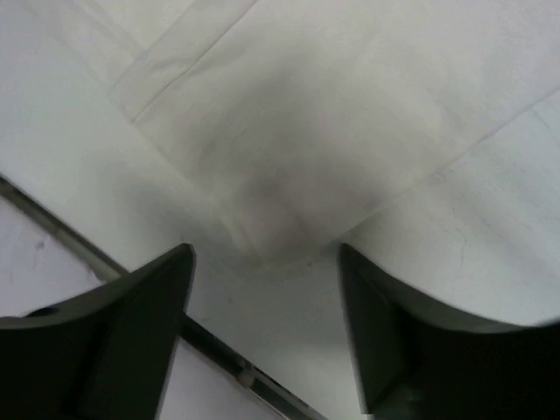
(1) I'm checking: the surface at (388, 313) further than 54 millimeters from the camera?
Solution: Yes.
(2) Guess how far the surface at (293, 276) is from the lens. I need it in mm. Leave out the unit.
Solution: 155
(3) Need depth of the surface at (17, 204) from the camera. I need it in mm. Leave out the unit.
Solution: 163
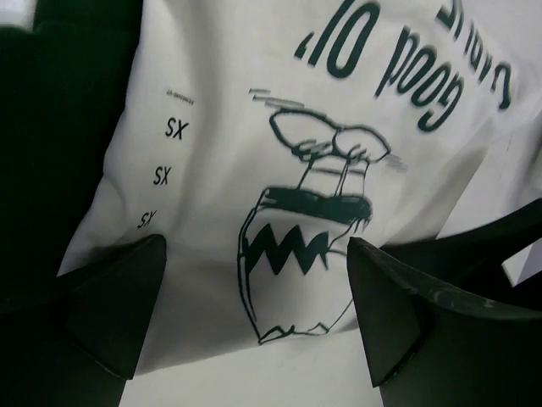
(4) I'm checking: the surface at (294, 172) further than 200 millimeters from the camera?
Solution: No.
(5) Guess how far the surface at (482, 361) is from the lens. I need it in mm. Leave out the unit.
Solution: 57
(6) Need depth of the surface at (184, 70) from the camera. I need it in mm. Leave out the unit.
Solution: 115
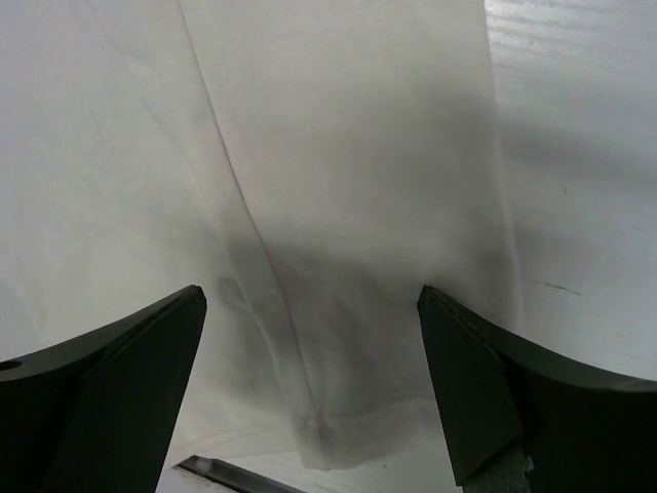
(7) I'm checking: the surface at (26, 463) further than 100 millimeters from the camera?
Solution: No.
(8) Guess how far the surface at (252, 345) is from the lens. I need it in mm. Leave out the unit.
Solution: 181
(9) Need depth of the surface at (112, 91) from the camera. I need it in mm. Leave out the unit.
Solution: 146
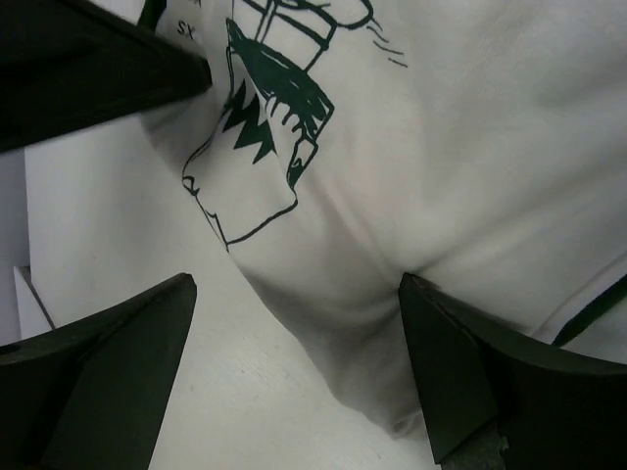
(10) I'm checking: the surface at (198, 118) further than 100 millimeters from the camera?
Solution: Yes.
(11) Guess how far the surface at (311, 259) is from the lens. I need it in mm. Leave out the unit.
Solution: 165
(12) Need depth of the surface at (357, 269) from the camera. I need it in mm. Leave out the unit.
Solution: 157
